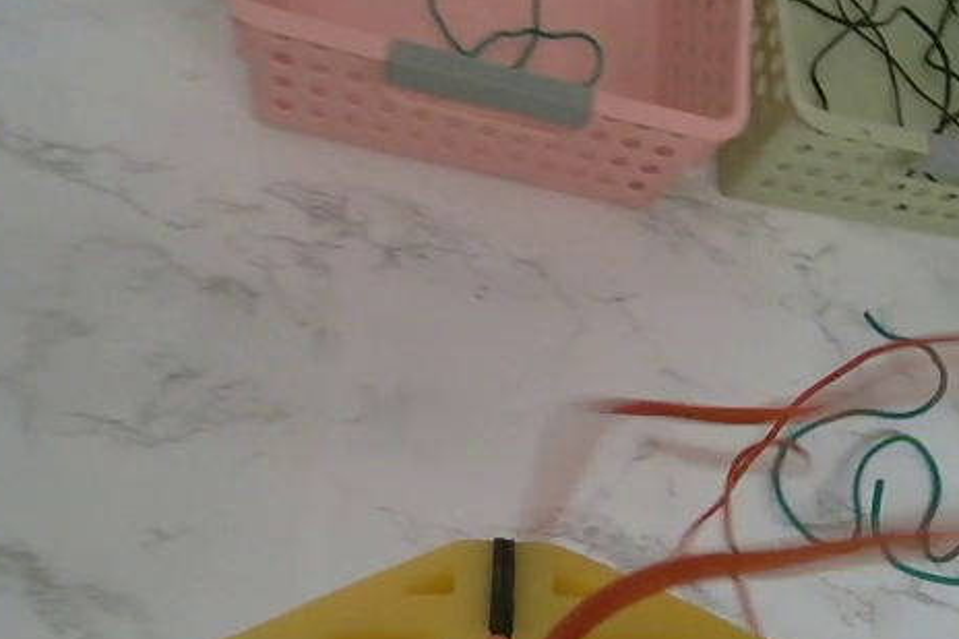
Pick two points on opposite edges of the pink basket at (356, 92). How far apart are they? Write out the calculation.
Real span: about 21.1 cm
Edge pixels: (234, 24), (751, 24)
Span in the image = 751 - 234 = 517 px
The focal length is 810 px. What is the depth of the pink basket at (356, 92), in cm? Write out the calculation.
Depth = focal length * real span / span in the image = 810 * 21.1 / 517 = 33.1 cm
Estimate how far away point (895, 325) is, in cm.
40.4
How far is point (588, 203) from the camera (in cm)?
39.1
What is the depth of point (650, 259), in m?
0.387
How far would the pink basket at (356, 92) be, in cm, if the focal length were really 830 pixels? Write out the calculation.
Depth = focal length * real span / span in the image = 830 * 21.1 / 517 = 33.9 cm
